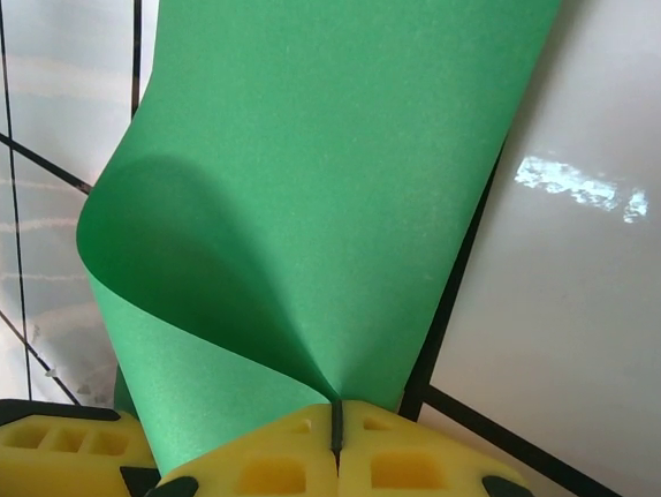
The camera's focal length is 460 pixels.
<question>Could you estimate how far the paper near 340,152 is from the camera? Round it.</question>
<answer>That's 8 centimeters.</answer>
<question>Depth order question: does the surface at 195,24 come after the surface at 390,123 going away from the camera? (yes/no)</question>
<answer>Yes.</answer>
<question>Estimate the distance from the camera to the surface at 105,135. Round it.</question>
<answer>The depth is 14 centimeters.</answer>
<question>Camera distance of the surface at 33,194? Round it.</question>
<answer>Approximately 19 centimeters.</answer>
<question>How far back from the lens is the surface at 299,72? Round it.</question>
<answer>8 centimeters from the camera.</answer>
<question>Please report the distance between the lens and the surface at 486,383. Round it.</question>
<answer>7 centimeters, roughly.</answer>
